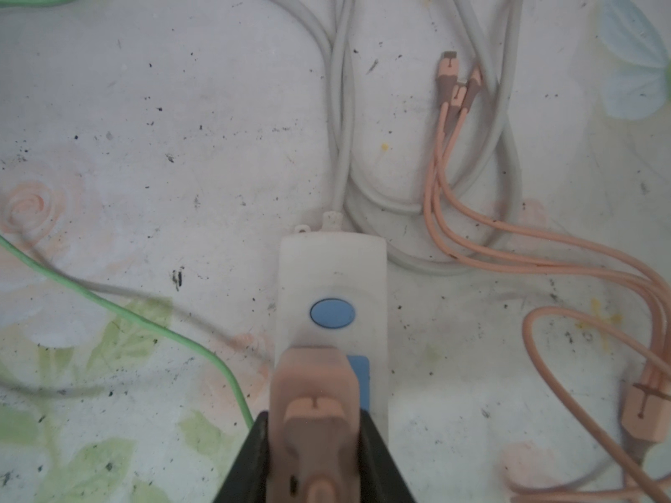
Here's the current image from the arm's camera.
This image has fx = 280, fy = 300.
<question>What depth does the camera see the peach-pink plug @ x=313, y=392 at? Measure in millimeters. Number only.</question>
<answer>81</answer>
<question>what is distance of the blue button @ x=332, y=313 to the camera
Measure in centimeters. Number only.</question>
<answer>12</answer>
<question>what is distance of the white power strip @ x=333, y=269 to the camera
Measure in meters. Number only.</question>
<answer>0.13</answer>
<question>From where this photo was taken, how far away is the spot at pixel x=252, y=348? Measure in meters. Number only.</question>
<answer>0.15</answer>
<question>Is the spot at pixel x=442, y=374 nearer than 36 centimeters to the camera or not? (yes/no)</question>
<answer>yes</answer>
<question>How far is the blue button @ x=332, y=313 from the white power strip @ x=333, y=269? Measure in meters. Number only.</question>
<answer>0.02</answer>
